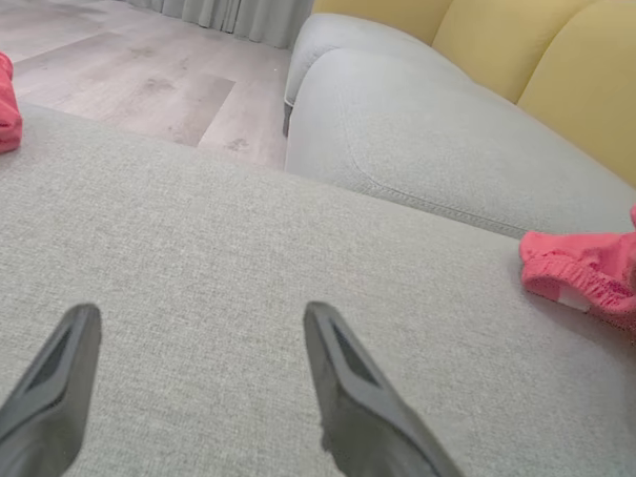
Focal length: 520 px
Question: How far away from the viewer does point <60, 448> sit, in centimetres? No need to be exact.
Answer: ~7 centimetres

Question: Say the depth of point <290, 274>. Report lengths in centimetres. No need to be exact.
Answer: ~29 centimetres

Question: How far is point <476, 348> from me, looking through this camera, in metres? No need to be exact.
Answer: ~0.28 metres

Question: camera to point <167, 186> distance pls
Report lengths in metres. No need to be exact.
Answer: ~0.34 metres

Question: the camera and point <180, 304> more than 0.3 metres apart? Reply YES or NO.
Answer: NO

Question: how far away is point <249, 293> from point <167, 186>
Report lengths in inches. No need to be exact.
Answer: ~5 inches

